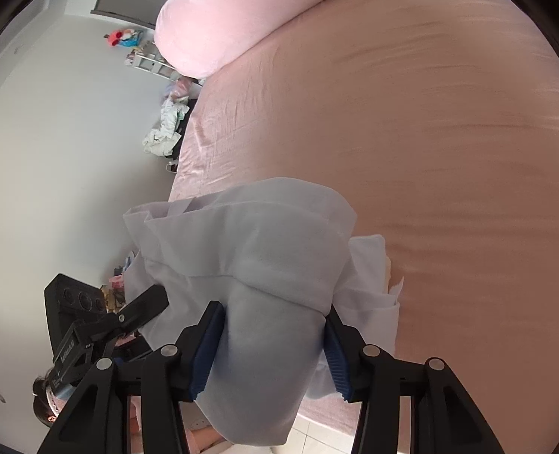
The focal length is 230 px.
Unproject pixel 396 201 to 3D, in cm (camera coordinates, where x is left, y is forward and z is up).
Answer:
(-13.3, 24.0, 3.1)

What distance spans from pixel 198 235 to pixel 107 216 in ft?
6.532

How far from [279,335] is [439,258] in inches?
7.49

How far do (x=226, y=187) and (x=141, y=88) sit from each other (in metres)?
2.243

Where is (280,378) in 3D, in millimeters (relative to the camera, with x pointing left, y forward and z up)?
(-1, 90, -69)

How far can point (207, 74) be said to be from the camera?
78.4 centimetres

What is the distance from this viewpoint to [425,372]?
0.194ft

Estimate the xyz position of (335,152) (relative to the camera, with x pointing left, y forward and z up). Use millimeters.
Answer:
(-80, 317, 108)

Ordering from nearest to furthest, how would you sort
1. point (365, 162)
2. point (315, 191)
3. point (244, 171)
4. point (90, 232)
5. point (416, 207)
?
point (315, 191)
point (416, 207)
point (365, 162)
point (244, 171)
point (90, 232)

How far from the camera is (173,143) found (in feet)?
5.750

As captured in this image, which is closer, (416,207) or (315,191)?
(315,191)

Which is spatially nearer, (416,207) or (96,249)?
(416,207)

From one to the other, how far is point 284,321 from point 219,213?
0.211 ft

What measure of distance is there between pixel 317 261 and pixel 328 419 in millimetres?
265

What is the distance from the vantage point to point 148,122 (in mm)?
1834

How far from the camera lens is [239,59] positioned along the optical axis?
0.699m

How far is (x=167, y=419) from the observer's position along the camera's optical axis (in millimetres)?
39

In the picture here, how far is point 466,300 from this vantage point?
0.160 metres

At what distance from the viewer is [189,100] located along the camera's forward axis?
182.5 cm

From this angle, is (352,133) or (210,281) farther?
(352,133)

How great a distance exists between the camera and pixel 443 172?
0.203 m

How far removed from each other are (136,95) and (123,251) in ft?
5.097

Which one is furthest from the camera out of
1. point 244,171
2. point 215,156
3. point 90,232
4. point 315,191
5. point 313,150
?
point 90,232
